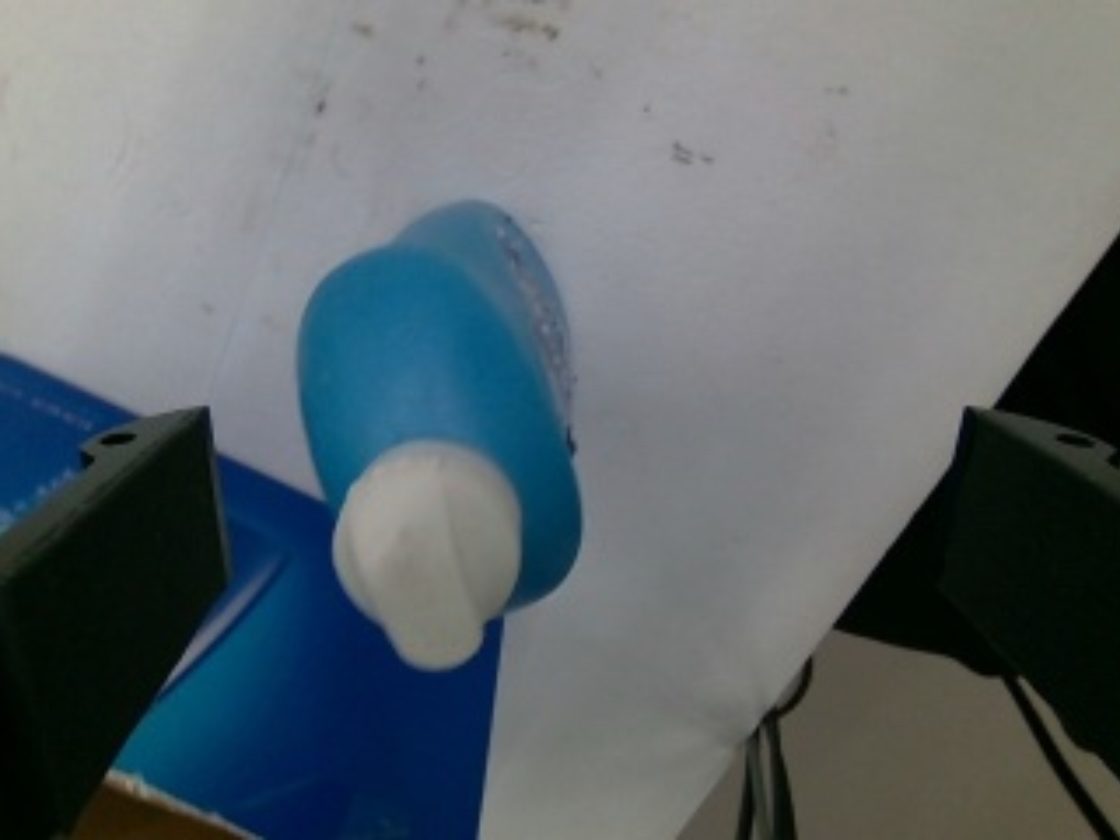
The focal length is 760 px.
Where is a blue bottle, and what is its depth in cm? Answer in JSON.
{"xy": [435, 372], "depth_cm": 14.6}
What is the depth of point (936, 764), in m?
1.244
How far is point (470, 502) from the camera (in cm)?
13.1
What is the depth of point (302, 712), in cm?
23.7
